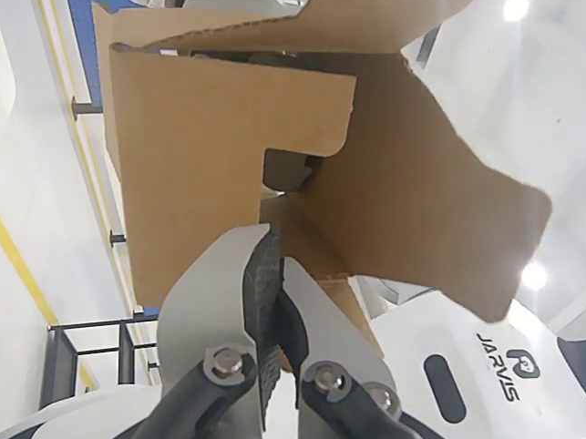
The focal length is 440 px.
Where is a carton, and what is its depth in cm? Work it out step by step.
Location: (200, 91)
Edges: (119, 179), (466, 145)
Apparent size = sqrt((466 - 119)**2 + (179 - 145)**2) = 349 px
Real size ~ 9.2 cm
Depth = focal length * real size / apparent size = 440 * 9.2 / 349 = 11.6 cm
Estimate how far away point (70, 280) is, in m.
2.84
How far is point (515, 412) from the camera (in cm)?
38.8
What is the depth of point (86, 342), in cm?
283.2
